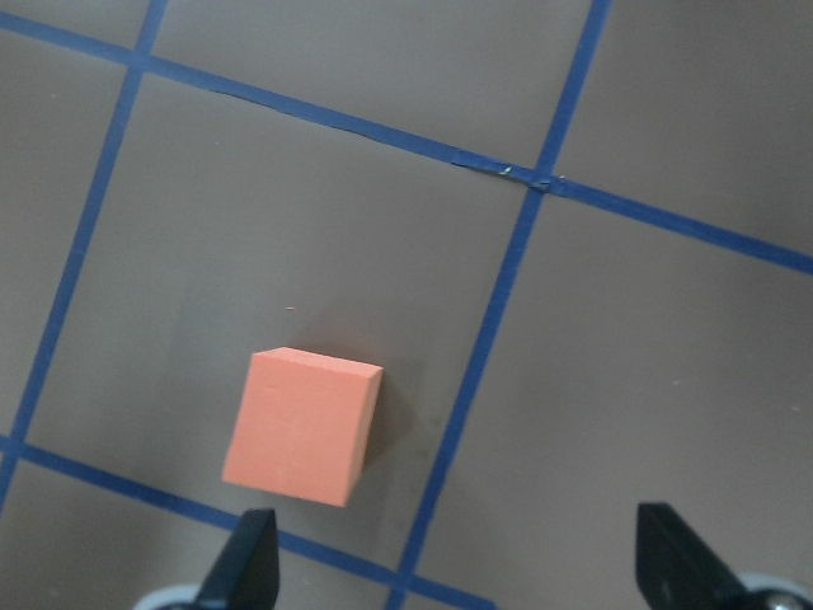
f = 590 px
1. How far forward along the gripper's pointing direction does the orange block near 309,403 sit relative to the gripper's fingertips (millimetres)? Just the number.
114
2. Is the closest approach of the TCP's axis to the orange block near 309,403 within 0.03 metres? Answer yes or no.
no
